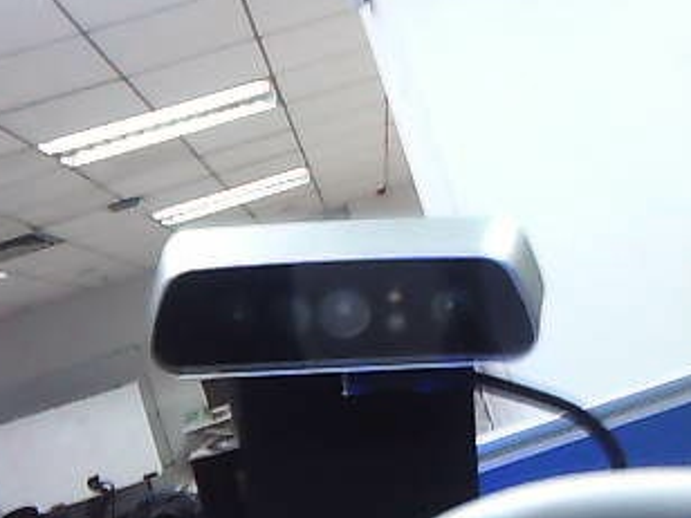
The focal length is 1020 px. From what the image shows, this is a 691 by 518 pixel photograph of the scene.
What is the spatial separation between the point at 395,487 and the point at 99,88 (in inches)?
171.30

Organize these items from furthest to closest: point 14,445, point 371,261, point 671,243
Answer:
1. point 14,445
2. point 671,243
3. point 371,261

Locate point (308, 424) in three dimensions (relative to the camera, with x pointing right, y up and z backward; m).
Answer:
(-0.008, -0.034, -0.211)

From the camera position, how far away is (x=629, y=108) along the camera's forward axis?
1960mm

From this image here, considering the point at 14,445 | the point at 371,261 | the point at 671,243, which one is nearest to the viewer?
the point at 371,261

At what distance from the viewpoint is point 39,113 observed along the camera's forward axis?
14.496ft

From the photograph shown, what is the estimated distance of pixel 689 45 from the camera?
1974 mm

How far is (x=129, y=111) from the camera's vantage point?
4.644 m

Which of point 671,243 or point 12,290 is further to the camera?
point 12,290

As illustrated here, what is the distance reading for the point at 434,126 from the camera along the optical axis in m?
1.998

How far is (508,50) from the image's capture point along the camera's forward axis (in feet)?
6.595

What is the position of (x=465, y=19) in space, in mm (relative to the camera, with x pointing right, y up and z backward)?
(239, 476, -2034)

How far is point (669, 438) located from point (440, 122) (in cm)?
134.3

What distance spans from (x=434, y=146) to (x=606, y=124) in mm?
340

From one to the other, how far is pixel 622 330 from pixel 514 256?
1771 mm

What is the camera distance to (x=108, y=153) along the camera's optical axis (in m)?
5.013

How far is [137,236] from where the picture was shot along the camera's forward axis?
235.65 inches

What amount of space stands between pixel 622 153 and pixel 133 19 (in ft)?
7.990

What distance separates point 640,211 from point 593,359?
0.301 meters

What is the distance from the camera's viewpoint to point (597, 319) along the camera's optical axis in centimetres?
189.1

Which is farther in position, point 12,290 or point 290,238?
point 12,290

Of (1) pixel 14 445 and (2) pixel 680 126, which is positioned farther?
(1) pixel 14 445

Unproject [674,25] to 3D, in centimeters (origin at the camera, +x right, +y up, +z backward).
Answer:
(64.8, 46.1, -198.5)
